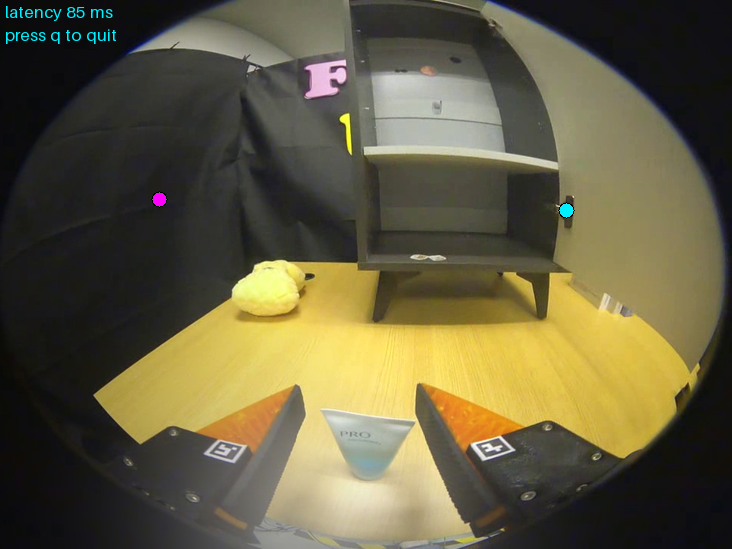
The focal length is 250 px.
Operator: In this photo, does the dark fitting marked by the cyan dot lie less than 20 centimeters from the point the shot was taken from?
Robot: no
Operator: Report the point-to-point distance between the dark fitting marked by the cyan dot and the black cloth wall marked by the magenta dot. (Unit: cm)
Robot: 106.9 centimeters
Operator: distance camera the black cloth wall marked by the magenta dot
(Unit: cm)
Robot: 59.1 centimeters
